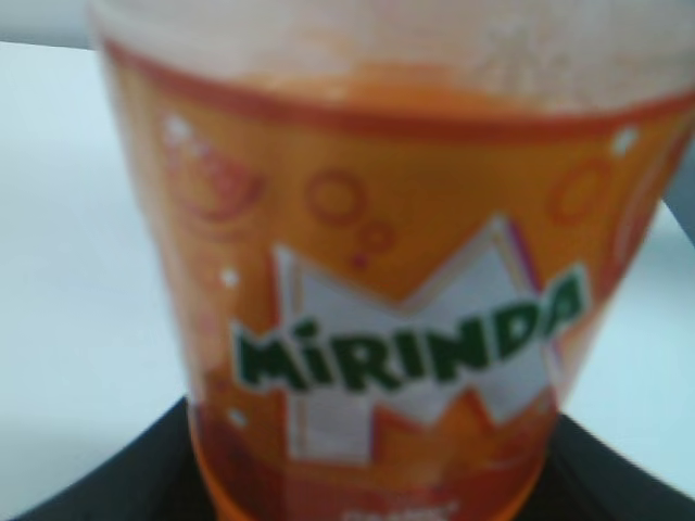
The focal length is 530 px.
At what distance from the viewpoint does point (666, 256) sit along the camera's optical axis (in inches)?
11.73

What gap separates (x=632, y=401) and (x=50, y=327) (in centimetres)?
24.3

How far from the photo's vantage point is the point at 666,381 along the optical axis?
0.238 metres

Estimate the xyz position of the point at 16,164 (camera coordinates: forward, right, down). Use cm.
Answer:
(27.0, -16.8, -4.1)

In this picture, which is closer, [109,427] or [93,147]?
[109,427]

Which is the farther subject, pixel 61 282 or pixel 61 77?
pixel 61 77

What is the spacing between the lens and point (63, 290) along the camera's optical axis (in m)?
0.228

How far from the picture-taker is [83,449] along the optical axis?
18.3cm

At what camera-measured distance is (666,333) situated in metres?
0.258

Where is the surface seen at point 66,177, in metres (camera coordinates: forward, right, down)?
(0.269, -0.142, -0.034)

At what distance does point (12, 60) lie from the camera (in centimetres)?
32.2

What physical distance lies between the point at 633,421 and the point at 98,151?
28.6 cm

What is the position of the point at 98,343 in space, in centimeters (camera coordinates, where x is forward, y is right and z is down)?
(21.4, -10.1, 3.9)

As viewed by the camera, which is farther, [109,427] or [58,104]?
[58,104]

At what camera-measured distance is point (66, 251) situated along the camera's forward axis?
241 mm

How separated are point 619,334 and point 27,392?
252mm

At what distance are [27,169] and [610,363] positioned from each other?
0.294 meters

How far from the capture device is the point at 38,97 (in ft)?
0.997

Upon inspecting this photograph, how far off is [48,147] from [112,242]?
0.253 feet

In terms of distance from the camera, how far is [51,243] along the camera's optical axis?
0.794 ft
